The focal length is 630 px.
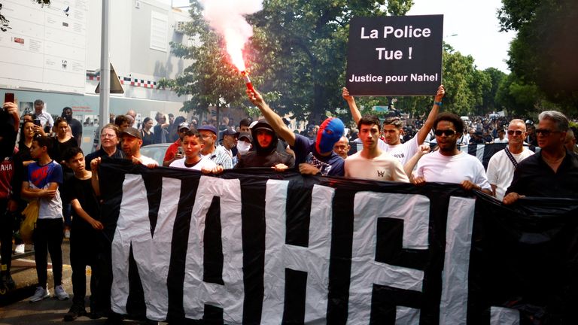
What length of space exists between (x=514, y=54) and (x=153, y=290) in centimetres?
4480

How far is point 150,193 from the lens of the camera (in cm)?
571

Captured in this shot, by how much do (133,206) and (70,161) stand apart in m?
0.94

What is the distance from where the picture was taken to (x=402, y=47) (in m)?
7.75

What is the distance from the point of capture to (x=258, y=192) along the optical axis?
5.28 meters

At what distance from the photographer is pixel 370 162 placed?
5184mm

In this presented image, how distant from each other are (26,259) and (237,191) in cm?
411

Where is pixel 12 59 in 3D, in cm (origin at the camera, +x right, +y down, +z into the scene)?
(-506, -188, 1155)

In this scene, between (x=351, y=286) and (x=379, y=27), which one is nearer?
(x=351, y=286)

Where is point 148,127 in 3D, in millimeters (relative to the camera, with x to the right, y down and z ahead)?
(-3046, -760, 13695)

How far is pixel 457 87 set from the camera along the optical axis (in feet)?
236

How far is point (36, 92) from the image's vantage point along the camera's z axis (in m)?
12.3

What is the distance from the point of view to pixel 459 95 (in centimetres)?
7819

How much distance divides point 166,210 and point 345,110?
3255cm

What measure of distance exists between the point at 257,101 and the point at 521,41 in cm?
3455

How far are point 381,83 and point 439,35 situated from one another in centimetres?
88

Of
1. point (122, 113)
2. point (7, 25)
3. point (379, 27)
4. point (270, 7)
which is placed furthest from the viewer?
point (270, 7)

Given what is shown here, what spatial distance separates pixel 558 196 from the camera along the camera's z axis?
4.74 metres

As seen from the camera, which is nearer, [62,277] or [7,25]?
[62,277]

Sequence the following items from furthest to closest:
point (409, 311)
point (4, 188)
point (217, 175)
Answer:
point (4, 188) > point (217, 175) > point (409, 311)

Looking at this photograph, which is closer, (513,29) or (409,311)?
(409,311)

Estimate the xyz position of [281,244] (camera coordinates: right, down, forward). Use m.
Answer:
(-0.06, 0.67, 5.10)

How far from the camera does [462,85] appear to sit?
7750 centimetres
